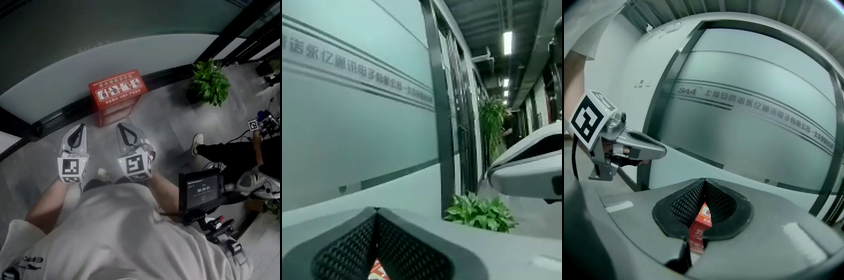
Which is the far one, the point at (314, 6) or the point at (508, 44)? Use a full sentence.
Between the point at (314, 6) and the point at (508, 44), the greater distance from the camera belongs to the point at (508, 44).
What's the depth of the point at (463, 62) in this frame? Use feet. Use a full sentence.
The camera is separated from the point at (463, 62) by 9.2 ft.
distance from the point at (463, 62) to the point at (474, 150)? Use feet. Use a full sentence.
The straight-line distance between the point at (463, 62) and the point at (474, 150) is 4.7 ft.
Distance from the point at (507, 89) to the point at (314, 6)? Use feet. Reply in plain English.
Straight-line distance, the point at (314, 6) to the point at (507, 89): 17.7 ft.
Is the point at (467, 153) nearer to the camera than the point at (282, 54), or the other way round? Use a full sentence.
Of the point at (282, 54) and the point at (467, 153), the camera is closer to the point at (282, 54).
I'd like the distance from the camera to the point at (474, 150). Use feet. Use a full sentence.
The point at (474, 150) appears at a camera distance of 9.3 ft.
